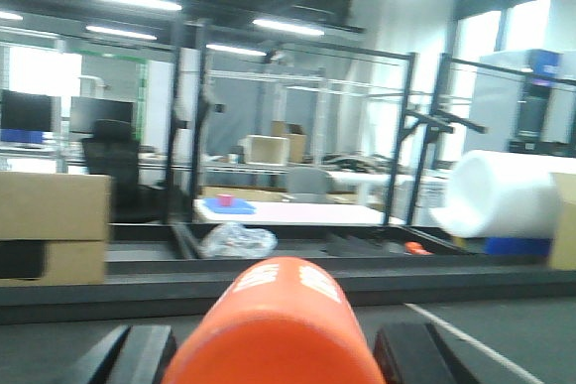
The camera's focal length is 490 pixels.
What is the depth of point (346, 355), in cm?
10.1
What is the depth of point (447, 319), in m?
1.160
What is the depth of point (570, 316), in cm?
126.8
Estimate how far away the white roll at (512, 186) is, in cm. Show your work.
True size ≈ 28.8 cm
Endpoints: (508, 237), (515, 153)
Size in the image = √((515 - 508)² + (237 - 153)²) = 84 px
Depth = focal length × true size / size in the image = 490 × 28.8 / 84 = 168.0 cm
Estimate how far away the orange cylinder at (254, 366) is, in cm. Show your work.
True size ≈ 4.3 cm
Endpoints: (169, 366), (378, 366)
Size in the image = 378 - 169 = 209 px
Depth = focal length × true size / size in the image = 490 × 4.3 / 209 = 10.1 cm
